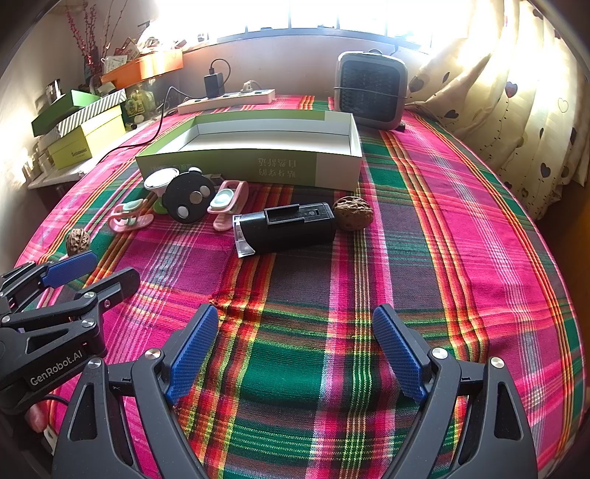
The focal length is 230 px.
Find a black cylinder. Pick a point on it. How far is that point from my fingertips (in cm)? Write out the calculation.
Where the fingertips would meet: at (295, 309), depth ≈ 12.9 cm
Black cylinder: at (288, 228), depth ≈ 14.0 cm
Forward = object depth − fingertip depth = 14.0 − 12.9 = 1.1 cm
Right of the fingertips ≈ -0.4 cm
Down from the fingertips ≈ -4.8 cm
Distance = √(forward² + right² + down²) = √(1.1² + (-0.4)² + (-4.8)²) = 4.9 cm
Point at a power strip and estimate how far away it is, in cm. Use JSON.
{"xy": [227, 100], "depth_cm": 44.6}
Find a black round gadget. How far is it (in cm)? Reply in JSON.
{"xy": [188, 201], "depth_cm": 16.5}
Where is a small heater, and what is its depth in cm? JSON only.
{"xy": [372, 90], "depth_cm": 27.5}
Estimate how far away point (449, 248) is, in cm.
15.0
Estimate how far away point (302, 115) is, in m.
0.273
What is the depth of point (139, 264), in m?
0.144
